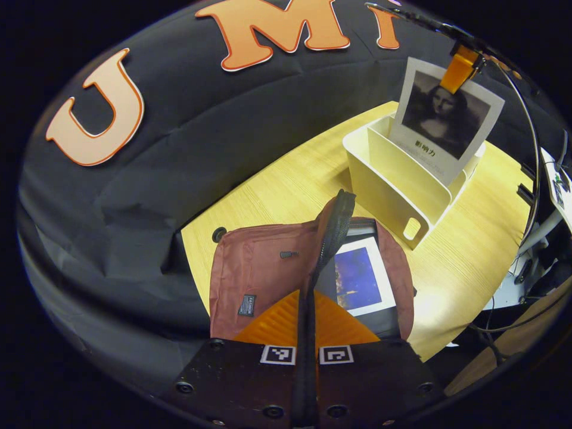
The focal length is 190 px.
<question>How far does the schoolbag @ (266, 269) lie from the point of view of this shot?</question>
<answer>33.4cm.</answer>
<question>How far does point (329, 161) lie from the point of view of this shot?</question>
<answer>56.2cm.</answer>
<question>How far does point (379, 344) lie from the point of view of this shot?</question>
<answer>6.0cm.</answer>
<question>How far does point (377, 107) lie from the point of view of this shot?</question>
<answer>66.7cm.</answer>
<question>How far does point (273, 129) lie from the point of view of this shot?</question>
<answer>49.8cm.</answer>
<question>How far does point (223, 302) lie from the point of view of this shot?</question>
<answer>29.2cm.</answer>
